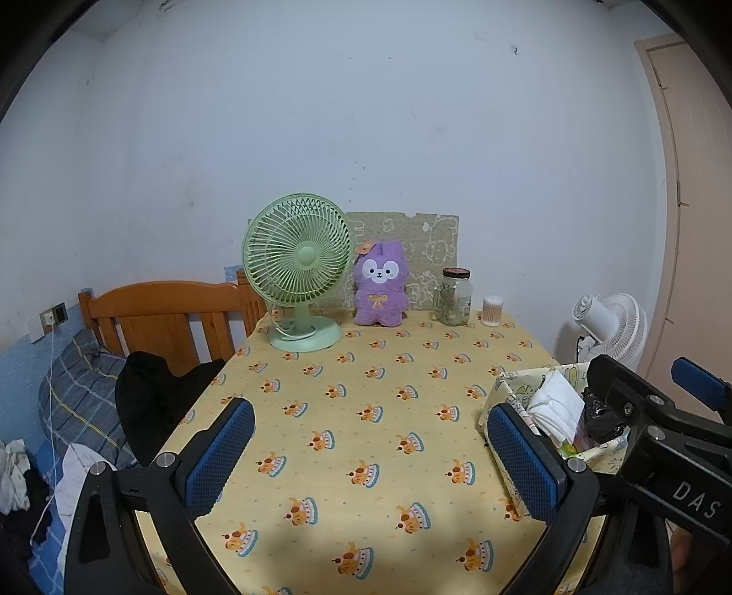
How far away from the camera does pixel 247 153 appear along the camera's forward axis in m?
0.635

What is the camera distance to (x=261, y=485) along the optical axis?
0.271 meters

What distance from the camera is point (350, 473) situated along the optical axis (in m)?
0.300

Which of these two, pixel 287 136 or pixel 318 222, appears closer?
pixel 318 222

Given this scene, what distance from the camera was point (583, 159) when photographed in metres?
0.622

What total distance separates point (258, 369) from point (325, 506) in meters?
0.331

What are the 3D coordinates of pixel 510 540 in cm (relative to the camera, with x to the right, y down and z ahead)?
(14.3, 22.1, 19.1)

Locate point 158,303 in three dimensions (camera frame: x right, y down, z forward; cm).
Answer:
(-71.3, -5.8, 75.9)

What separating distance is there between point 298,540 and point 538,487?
0.828ft

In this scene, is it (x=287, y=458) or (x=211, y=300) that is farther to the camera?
(x=211, y=300)

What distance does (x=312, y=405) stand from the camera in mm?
423

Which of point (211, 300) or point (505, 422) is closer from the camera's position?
point (505, 422)

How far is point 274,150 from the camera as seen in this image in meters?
0.638

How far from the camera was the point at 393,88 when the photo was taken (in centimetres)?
57.6

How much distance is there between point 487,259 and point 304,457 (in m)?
0.707

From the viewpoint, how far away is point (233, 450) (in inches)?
3.37

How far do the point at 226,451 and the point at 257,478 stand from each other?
26.2 centimetres

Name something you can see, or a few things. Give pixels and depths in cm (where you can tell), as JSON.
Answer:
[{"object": "purple plush toy", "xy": [380, 290], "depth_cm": 68.4}, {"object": "green fan", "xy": [298, 270], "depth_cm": 48.3}, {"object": "glass jar", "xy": [452, 298]}, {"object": "table", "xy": [366, 412], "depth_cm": 40.7}]
